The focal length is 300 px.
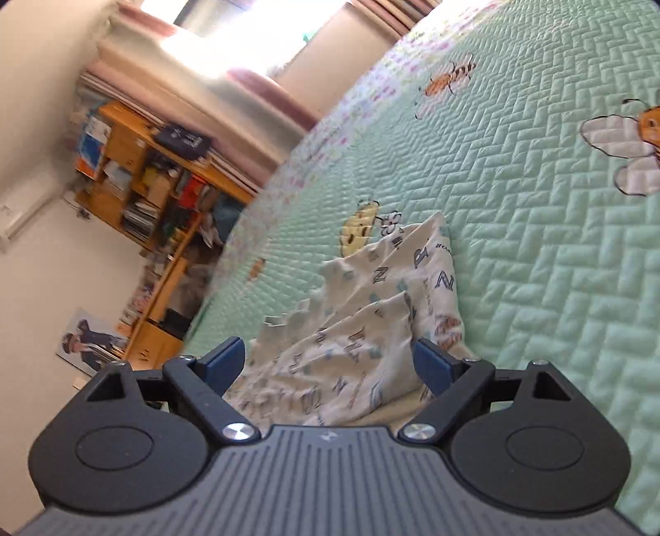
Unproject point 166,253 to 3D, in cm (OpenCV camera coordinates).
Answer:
(-129.5, -11.9, 217.7)

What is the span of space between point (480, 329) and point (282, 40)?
2885mm

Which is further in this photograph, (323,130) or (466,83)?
(323,130)

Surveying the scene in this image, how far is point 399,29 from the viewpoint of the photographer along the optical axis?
158.8 centimetres

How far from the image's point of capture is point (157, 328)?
154.6cm

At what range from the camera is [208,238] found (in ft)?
7.407

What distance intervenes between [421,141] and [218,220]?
2146 millimetres

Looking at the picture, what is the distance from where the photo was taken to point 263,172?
222.1 centimetres

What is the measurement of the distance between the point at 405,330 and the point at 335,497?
18.7cm

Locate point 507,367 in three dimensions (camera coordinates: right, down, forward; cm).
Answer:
(9.5, 5.4, 14.1)

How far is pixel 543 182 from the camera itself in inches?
6.96

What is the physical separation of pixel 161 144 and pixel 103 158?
591mm

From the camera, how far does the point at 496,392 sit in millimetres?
79

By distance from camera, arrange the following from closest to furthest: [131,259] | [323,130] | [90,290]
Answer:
1. [323,130]
2. [90,290]
3. [131,259]

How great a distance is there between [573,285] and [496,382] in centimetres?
9.8

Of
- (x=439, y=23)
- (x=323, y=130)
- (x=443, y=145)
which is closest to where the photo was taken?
(x=443, y=145)

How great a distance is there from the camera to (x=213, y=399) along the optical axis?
6.7 cm

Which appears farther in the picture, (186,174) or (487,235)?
(186,174)

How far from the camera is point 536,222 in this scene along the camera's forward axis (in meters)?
0.168

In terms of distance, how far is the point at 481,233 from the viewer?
0.681 ft

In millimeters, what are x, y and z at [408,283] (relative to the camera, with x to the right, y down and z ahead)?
(62, 12, 244)

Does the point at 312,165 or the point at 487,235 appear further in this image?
the point at 312,165

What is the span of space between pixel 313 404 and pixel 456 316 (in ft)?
0.507
